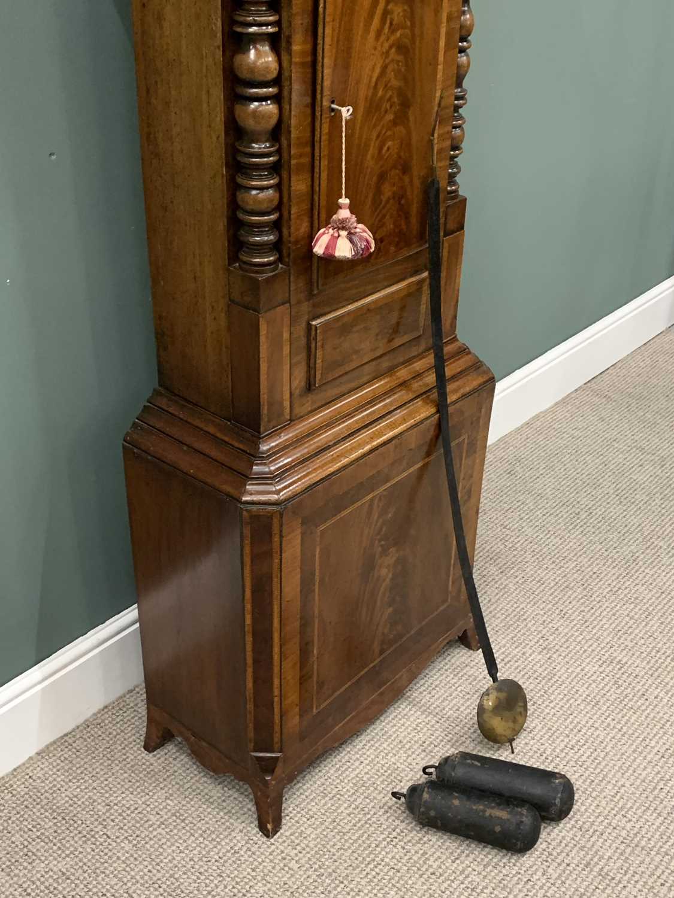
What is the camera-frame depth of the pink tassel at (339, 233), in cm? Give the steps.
Edges: (312, 243), (375, 243)
True size parallel to the image plane ≈ 7.1 cm
Size in pixels = 375 - 312 = 63 px
Focal length ≈ 1000 px
Distance = focal length * true size / size in pixels = 1000 * 7.1 / 63 = 112.7 cm
